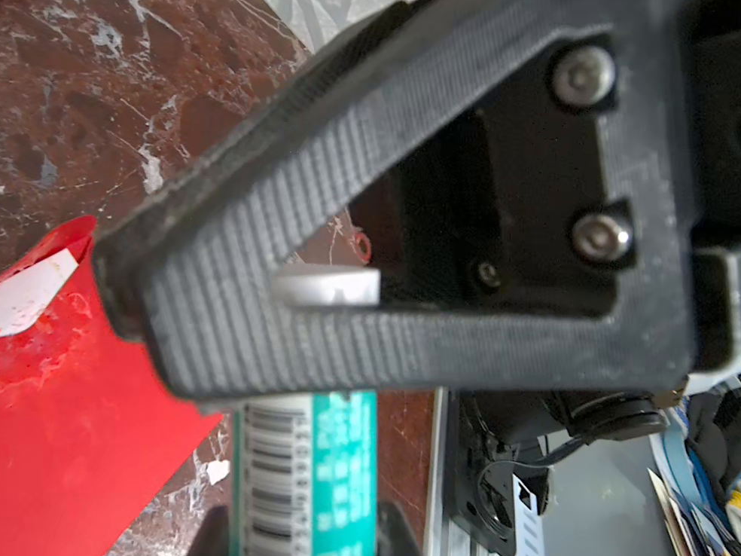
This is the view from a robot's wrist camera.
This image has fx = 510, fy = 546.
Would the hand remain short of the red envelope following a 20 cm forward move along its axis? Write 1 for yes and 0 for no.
0
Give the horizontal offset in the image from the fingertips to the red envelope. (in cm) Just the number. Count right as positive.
-10.5
